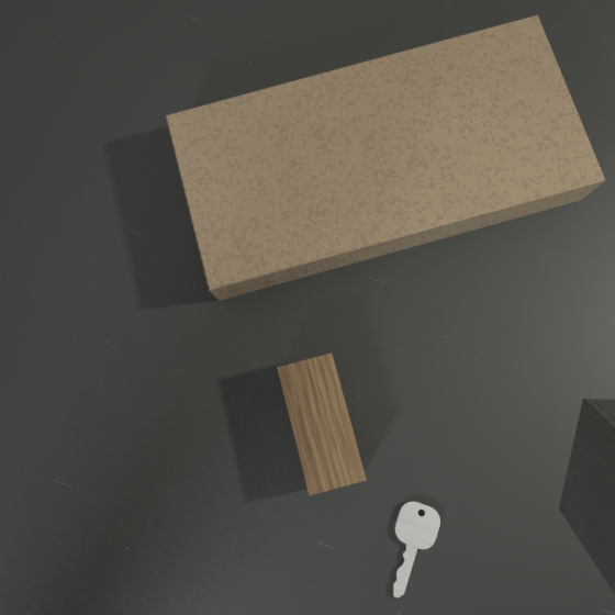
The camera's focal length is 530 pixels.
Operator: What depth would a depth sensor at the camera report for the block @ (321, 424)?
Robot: 28.7 cm
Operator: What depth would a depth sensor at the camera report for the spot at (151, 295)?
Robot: 32.8 cm
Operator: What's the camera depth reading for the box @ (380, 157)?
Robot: 30.7 cm
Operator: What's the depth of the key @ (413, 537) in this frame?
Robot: 29.5 cm
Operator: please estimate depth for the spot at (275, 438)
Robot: 31.0 cm
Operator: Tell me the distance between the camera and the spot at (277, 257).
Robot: 29.8 cm
